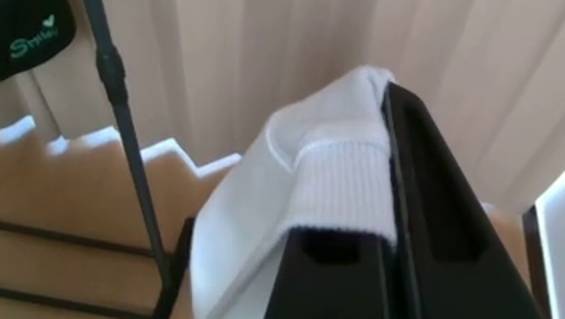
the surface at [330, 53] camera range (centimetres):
113.0
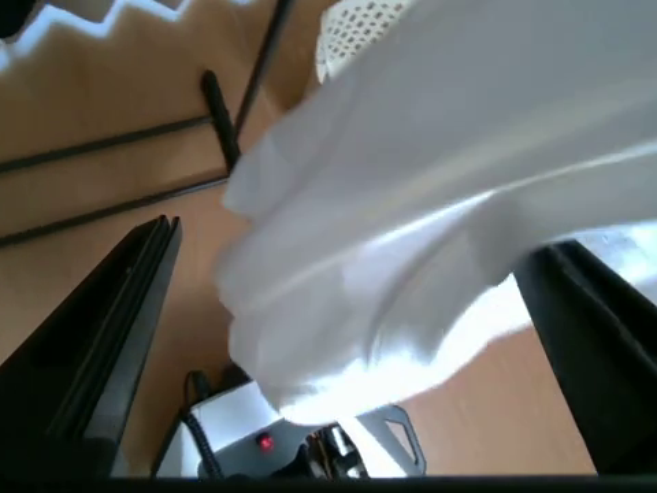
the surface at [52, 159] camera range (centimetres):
98.6
